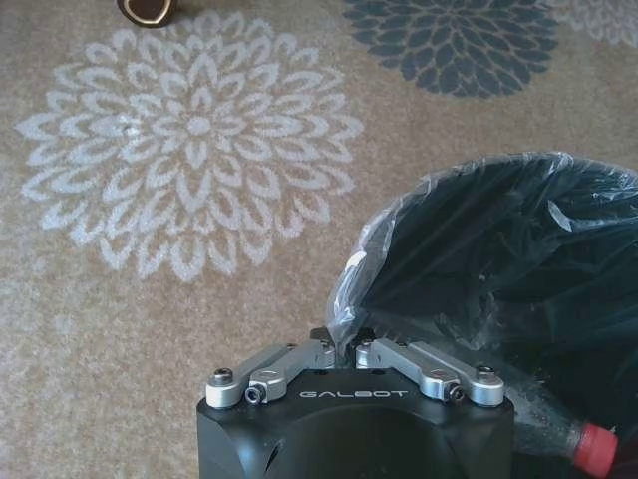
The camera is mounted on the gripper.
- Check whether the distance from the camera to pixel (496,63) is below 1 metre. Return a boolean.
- true
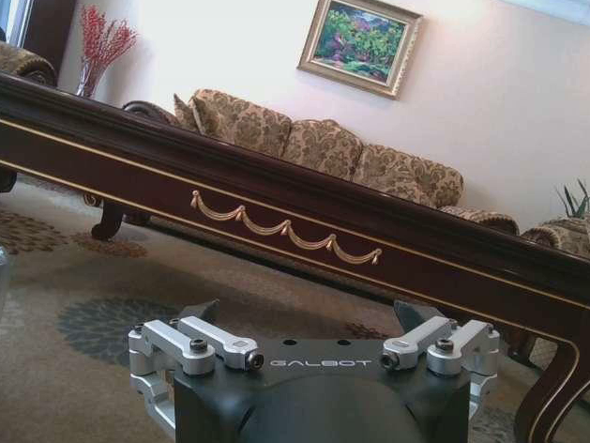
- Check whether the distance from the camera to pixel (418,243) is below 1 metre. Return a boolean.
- true
